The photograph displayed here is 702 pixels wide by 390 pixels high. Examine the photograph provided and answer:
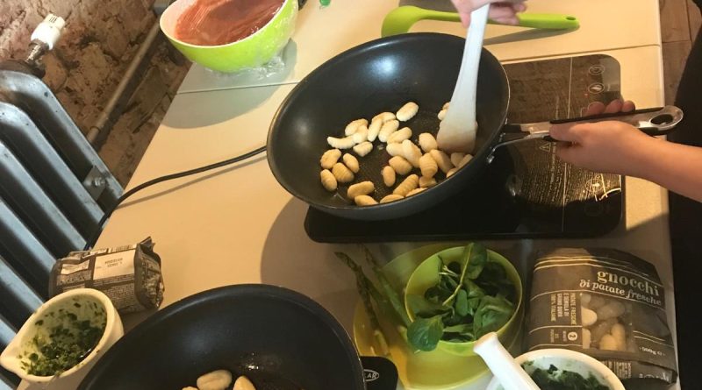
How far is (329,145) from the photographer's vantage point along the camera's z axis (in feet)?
2.85

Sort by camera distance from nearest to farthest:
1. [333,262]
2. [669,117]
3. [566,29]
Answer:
1. [669,117]
2. [333,262]
3. [566,29]

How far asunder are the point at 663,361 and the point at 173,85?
131 centimetres

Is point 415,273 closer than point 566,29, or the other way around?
point 415,273

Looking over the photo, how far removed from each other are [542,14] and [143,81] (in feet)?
3.00

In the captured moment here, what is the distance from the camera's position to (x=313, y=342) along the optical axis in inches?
25.4

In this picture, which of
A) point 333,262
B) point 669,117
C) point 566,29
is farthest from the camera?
point 566,29

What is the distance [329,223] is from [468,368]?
255mm

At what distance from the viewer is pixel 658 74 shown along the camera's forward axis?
2.77ft

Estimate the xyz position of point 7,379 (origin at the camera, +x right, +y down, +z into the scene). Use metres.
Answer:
(-0.63, 0.34, 1.19)

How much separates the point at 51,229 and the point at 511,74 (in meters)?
0.85

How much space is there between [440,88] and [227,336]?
1.42 feet

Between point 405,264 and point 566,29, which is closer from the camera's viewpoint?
point 405,264

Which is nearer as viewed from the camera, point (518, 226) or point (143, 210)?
point (518, 226)

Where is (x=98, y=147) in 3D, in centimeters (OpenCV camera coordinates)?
(-53, -10, 137)

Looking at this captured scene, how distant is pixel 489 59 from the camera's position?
2.58 ft

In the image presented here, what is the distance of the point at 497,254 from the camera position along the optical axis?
660 millimetres

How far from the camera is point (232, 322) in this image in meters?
0.68

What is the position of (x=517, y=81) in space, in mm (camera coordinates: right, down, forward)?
(225, -154, 882)

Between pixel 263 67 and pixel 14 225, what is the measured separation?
493 millimetres

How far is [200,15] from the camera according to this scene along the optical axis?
108 centimetres

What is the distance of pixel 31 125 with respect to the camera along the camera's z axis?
1098 millimetres

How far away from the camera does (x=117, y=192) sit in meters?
1.31
